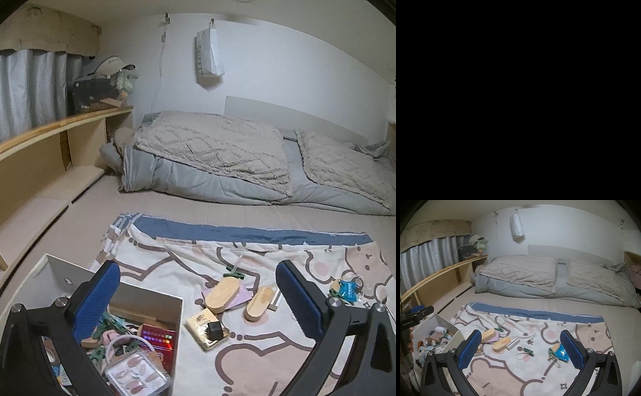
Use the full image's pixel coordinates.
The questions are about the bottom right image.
How far are the blue packet seen at <561, 353> and point <558, 277> from each other in cm? Answer: Somewhere around 66.5 centimeters.
Depth to the blue packet seen at <561, 353>, please. Answer in cm. Answer: The blue packet seen at <561, 353> sits about 30.6 centimeters away.
What's the z-distance of point <508, 245> from the camera in cm? Answer: Estimated at 100.0 centimeters.
